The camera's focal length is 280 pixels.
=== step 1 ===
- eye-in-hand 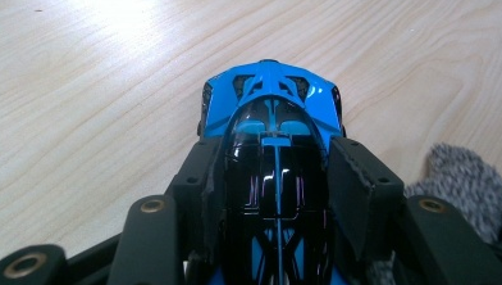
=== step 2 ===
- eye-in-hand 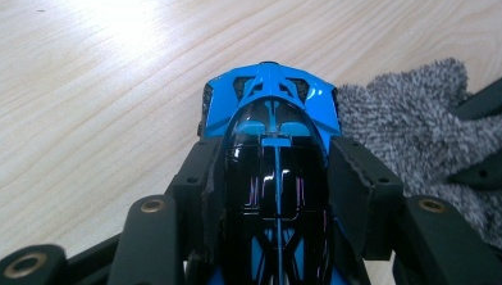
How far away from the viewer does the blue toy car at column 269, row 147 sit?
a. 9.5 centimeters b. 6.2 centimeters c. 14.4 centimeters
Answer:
a
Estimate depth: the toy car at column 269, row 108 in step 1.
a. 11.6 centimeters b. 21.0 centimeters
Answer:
a
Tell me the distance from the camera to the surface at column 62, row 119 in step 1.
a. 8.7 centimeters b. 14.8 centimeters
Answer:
b
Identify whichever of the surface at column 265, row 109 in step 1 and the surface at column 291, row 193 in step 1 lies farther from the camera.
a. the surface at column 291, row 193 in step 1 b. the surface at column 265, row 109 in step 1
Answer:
b
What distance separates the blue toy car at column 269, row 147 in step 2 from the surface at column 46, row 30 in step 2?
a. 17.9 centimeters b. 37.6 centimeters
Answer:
a
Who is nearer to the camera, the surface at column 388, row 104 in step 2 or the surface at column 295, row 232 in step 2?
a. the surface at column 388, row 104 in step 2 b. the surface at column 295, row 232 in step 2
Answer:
b
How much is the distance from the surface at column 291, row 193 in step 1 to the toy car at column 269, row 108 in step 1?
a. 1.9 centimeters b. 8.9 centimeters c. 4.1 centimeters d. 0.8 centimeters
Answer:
c
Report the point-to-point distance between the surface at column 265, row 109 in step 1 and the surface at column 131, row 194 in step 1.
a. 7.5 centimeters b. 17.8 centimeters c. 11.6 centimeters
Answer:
a
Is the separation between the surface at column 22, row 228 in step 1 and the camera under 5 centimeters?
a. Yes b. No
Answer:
b
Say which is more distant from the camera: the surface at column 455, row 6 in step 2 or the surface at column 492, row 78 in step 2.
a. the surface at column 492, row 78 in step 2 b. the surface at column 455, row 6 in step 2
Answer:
b
